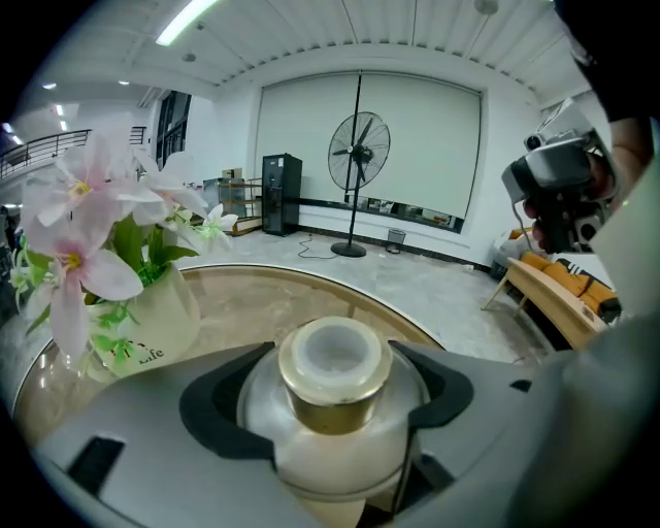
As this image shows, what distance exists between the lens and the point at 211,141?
2.291 meters

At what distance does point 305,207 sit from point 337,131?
118.4 cm

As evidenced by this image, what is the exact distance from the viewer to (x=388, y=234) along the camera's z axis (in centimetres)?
199.9

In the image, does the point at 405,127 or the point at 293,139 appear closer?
the point at 405,127

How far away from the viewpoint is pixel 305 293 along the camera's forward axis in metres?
0.268

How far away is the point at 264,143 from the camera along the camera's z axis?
223.0 centimetres

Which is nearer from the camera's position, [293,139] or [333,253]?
[333,253]

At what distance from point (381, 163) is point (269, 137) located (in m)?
2.237

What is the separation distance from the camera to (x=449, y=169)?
1636 mm

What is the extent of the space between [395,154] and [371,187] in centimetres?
57.6

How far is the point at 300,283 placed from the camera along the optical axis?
0.881 ft

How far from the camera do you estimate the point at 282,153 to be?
2226 millimetres

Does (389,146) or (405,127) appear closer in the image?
(389,146)

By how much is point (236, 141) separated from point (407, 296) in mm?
3594

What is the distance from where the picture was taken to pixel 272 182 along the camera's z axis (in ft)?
6.006

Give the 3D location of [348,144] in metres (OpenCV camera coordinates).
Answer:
(0.169, -1.257, 1.385)

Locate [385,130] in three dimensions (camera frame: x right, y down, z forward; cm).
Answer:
(45.5, -115.3, 104.8)
